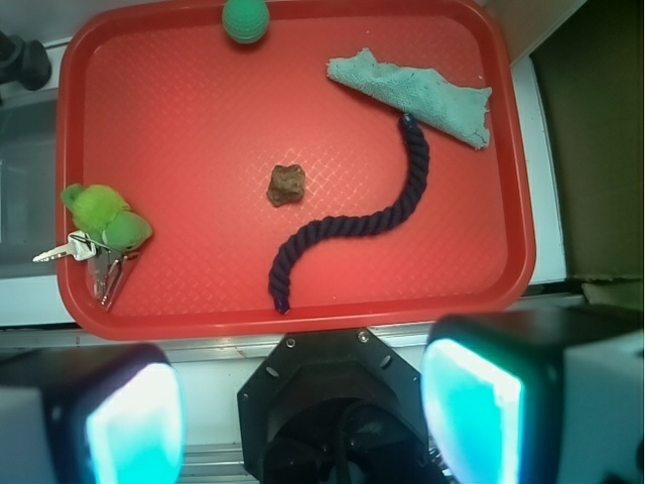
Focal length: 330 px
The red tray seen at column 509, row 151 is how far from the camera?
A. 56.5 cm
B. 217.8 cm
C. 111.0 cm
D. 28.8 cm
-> D
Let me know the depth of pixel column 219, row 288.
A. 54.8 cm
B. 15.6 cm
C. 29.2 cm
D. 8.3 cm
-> C
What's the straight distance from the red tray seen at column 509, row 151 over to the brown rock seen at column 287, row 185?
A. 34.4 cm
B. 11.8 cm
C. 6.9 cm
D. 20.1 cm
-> D
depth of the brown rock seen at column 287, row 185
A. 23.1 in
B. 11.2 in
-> B
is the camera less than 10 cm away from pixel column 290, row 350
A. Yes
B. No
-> B
